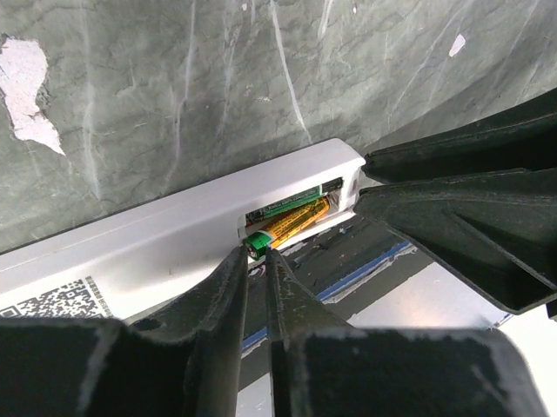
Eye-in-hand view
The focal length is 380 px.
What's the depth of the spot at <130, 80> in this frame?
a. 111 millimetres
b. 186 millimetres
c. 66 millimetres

a. 111 millimetres

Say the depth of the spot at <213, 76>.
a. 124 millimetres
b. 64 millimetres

a. 124 millimetres

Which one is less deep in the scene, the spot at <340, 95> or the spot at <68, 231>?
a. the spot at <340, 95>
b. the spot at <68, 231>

b. the spot at <68, 231>

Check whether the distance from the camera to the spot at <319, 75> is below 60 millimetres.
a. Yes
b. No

b. No

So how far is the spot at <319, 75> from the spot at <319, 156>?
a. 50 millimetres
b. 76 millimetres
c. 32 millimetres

c. 32 millimetres

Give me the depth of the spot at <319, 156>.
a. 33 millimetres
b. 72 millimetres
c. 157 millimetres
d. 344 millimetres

c. 157 millimetres

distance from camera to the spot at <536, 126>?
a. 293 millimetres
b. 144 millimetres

b. 144 millimetres

